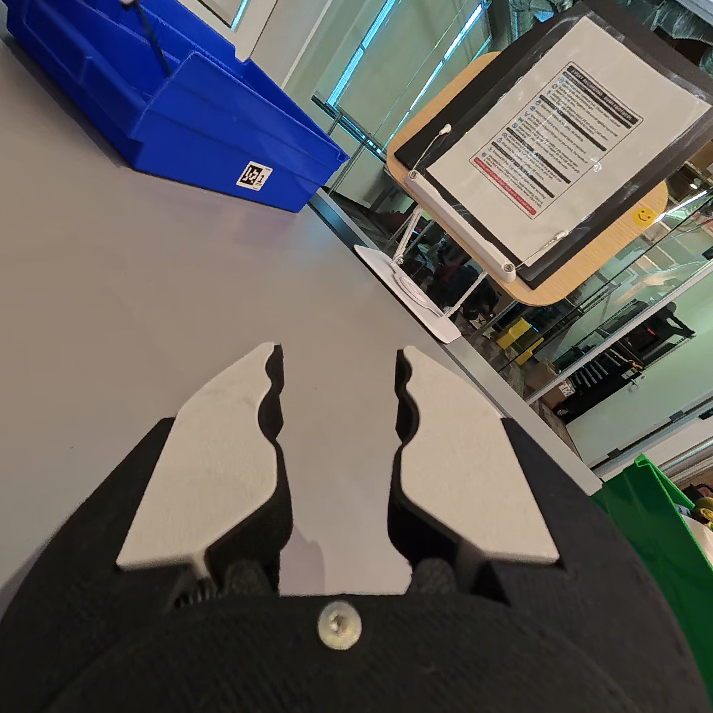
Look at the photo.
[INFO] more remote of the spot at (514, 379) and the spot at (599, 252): the spot at (514, 379)
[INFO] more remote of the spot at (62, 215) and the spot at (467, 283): the spot at (467, 283)
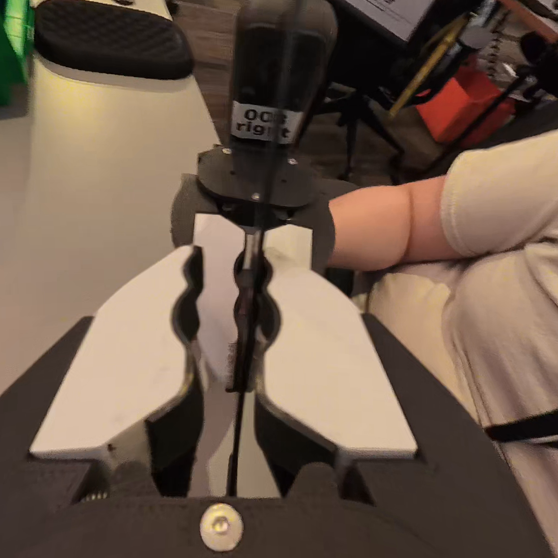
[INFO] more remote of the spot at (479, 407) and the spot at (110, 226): the spot at (479, 407)
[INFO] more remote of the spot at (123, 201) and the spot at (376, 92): the spot at (376, 92)
